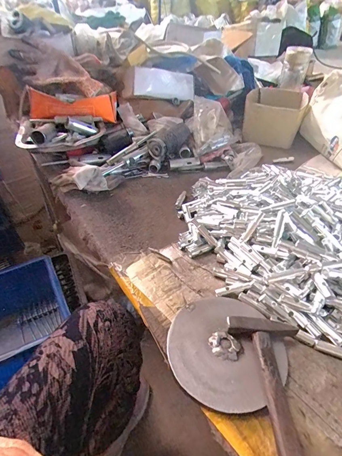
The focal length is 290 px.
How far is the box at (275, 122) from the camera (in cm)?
75.0
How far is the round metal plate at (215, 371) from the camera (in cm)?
31.3
